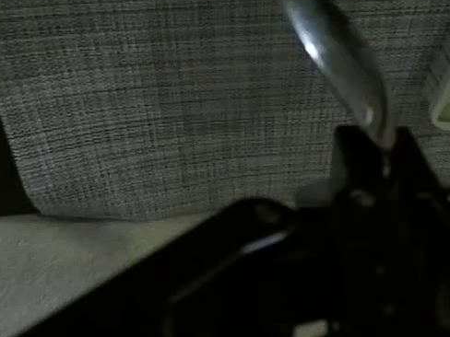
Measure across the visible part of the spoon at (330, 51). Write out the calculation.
Actual size ~ 1.3 cm
Edges: (313, 63), (358, 33)
Size in pixels = sqrt((358 - 313)**2 + (63 - 33)**2) = 54 px
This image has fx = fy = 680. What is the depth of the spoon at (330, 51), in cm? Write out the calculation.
Depth = focal length * actual size / size in pixels = 680 * 1.3 / 54 = 16.4 cm
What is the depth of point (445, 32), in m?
0.38
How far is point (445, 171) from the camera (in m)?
0.49
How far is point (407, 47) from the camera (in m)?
0.39
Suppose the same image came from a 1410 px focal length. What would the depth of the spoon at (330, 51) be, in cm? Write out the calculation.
Depth = focal length * actual size / size in pixels = 1410 * 1.3 / 54 = 33.9 cm
